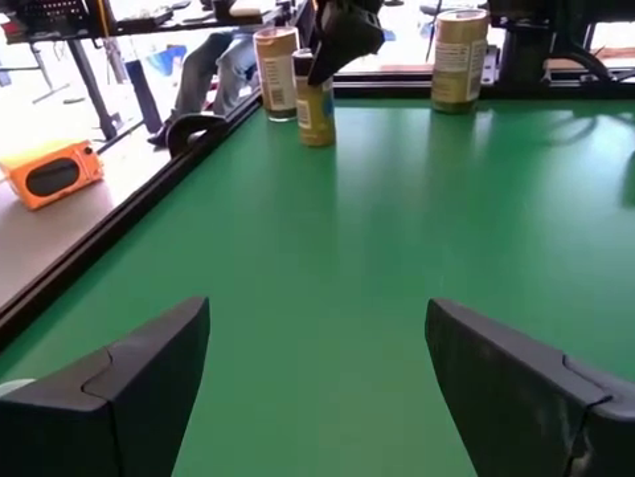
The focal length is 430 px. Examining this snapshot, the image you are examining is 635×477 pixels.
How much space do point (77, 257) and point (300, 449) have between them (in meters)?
0.256

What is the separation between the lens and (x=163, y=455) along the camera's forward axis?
75 mm

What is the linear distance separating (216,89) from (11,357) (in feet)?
7.987

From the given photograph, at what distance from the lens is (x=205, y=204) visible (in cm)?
43.4

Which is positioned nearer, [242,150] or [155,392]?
[155,392]

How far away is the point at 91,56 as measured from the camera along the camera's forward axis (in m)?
2.634

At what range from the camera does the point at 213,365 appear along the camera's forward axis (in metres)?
0.273

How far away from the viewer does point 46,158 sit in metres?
2.122

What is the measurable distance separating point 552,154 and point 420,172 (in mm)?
133

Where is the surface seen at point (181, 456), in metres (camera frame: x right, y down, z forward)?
(-0.074, 0.119, 0.226)

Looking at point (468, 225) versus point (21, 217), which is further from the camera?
point (21, 217)

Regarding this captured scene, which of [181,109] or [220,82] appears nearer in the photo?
[220,82]

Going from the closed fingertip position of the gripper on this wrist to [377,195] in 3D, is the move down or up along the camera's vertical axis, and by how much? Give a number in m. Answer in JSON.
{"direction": "up", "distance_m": 0.062}

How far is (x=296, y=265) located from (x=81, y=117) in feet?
10.735

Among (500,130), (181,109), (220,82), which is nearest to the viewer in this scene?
(500,130)

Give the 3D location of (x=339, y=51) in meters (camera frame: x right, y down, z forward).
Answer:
(0.020, -0.183, 0.422)

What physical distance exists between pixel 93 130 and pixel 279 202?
2.869m

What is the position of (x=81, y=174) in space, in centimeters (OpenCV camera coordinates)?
(-130.9, -35.7, 226.1)

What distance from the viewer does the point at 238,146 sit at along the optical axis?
0.540 m

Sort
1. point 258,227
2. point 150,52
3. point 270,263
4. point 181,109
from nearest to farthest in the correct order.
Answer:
point 270,263 → point 258,227 → point 181,109 → point 150,52

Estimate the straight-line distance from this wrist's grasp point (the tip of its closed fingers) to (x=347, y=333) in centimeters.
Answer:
18.4

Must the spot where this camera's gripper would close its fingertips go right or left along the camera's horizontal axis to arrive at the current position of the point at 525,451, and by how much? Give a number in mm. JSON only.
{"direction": "right", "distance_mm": 34}

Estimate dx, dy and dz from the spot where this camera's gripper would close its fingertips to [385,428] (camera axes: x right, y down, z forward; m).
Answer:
(0.036, 0.082, 0.123)

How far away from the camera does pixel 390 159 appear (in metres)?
0.474

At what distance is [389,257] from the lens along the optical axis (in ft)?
1.135

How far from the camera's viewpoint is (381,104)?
60.6cm

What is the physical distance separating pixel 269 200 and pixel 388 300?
6.98 inches
